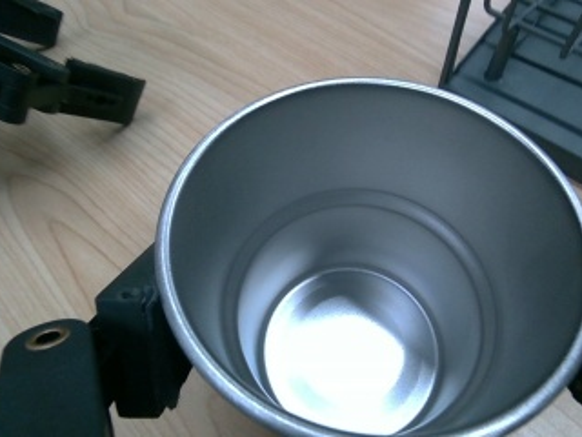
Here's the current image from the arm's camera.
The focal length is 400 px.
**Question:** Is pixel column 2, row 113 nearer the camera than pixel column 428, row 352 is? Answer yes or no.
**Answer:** no

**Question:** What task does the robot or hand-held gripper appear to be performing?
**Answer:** Grasping or holding a cup

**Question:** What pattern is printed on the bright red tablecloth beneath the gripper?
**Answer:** There is no red tablecloth; the surface is light wood grain.

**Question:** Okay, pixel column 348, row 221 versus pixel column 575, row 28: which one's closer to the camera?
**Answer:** Looks like pixel column 348, row 221.

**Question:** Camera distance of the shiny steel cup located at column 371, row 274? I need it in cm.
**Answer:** Close to 13.2 cm.

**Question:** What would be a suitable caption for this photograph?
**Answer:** Looking into an empty metal cup beside a gripper

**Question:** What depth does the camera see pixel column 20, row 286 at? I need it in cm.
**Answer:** About 16.9 cm from the camera.

